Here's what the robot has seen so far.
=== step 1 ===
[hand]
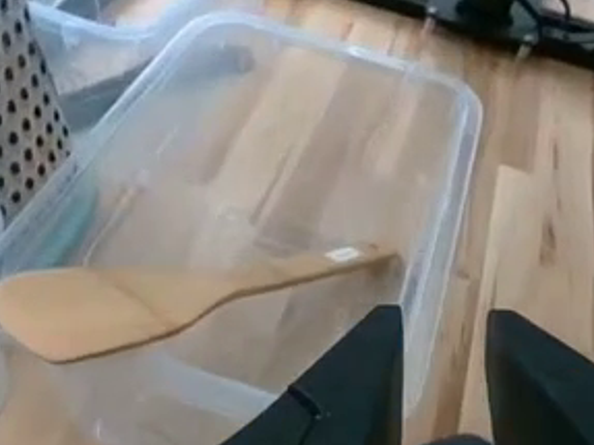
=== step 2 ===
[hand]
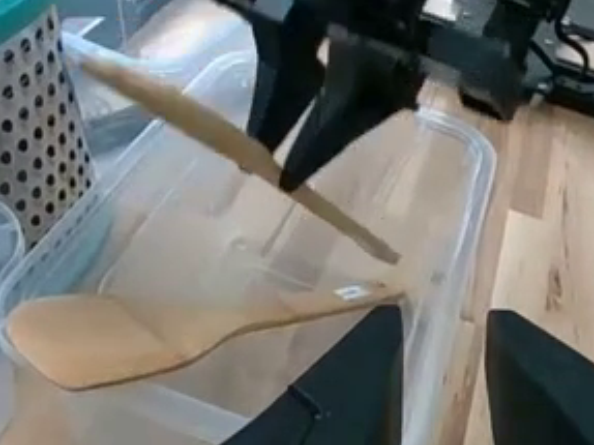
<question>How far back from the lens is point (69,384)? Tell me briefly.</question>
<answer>Close to 25.3 centimeters.</answer>
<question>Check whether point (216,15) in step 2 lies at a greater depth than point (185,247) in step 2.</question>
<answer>yes</answer>
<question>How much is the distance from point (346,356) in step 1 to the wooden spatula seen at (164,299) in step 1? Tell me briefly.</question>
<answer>About 23.5 centimeters, straight-line.</answer>
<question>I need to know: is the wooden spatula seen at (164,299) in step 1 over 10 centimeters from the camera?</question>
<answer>yes</answer>
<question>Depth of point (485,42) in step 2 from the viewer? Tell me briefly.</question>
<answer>It's about 28.1 centimeters away.</answer>
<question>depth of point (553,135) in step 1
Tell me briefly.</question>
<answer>70.3 centimeters, roughly.</answer>
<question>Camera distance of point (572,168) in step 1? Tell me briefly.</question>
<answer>Its depth is about 66.6 centimeters.</answer>
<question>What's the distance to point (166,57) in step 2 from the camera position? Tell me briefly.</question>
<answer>I'd estimate 69.6 centimeters.</answer>
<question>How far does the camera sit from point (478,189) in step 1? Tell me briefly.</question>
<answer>Around 62.4 centimeters.</answer>
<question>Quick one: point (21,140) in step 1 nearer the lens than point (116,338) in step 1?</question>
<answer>no</answer>
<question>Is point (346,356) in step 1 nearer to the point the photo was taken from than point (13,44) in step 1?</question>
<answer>yes</answer>
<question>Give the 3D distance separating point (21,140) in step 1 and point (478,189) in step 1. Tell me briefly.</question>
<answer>About 39.4 centimeters apart.</answer>
